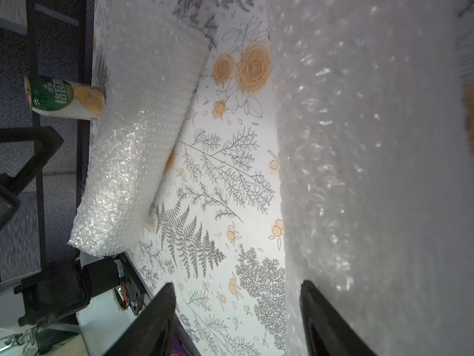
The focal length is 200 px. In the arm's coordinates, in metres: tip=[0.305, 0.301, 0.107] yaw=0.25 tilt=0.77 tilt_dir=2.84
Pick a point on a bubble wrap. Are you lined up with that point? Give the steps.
Bubble wrap: pixel (157, 52)
Going straight down, the gripper lands at: (310, 235)
Offset right in the image ≈ -0.127 m
Offset up in the image ≈ 0.153 m
Image right, in the arm's axes = (cos(yaw), sin(yaw)) = (cos(0.25), sin(0.25)) = (0.969, 0.247)
Image up, in the arm's axes = (-sin(yaw), cos(yaw)) = (-0.247, 0.969)
Move = offset right · image right + offset up · image up = -0.127 · (0.969, 0.247) + 0.153 · (-0.247, 0.969) = (-0.161, 0.117) m
Target = tip + move = (0.305, 0.301) + (-0.161, 0.117) = (0.144, 0.418) m
Distance to move = √((-0.161)² + 0.117²) = 0.199 m
Lined up (within 0.02 m)? 0.199 ≥ 0.02, so no
